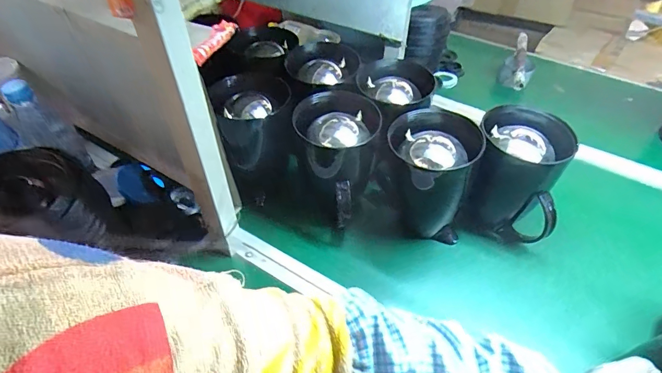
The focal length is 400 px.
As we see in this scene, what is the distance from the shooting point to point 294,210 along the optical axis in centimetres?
74.5

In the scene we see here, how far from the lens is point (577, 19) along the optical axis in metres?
1.539

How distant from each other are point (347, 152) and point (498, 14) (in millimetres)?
1220

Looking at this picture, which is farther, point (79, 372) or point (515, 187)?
point (515, 187)

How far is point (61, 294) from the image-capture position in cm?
18.4

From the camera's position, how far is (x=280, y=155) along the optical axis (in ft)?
2.184

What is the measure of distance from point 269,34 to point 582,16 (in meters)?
1.403

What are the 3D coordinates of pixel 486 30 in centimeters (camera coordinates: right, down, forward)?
(61.4, -61.6, 157.0)

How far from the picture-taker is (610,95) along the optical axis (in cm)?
97.5

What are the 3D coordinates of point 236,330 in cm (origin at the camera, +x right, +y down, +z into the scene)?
(-5.8, 8.8, 24.3)

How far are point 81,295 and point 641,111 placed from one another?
119.0cm

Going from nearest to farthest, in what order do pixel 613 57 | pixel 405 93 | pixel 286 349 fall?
pixel 286 349
pixel 405 93
pixel 613 57

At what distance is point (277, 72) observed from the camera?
26.75 inches

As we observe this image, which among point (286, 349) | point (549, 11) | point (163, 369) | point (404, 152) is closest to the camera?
point (163, 369)

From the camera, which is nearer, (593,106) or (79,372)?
(79,372)

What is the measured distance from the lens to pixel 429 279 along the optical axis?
0.661m

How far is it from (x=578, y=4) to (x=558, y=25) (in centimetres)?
9.8

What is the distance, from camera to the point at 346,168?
665 mm

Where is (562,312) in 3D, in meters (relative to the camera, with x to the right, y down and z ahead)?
(0.350, 0.190, 0.600)

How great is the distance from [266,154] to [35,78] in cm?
39.7

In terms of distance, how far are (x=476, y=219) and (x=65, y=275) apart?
1.961ft

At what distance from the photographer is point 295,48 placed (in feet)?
2.405
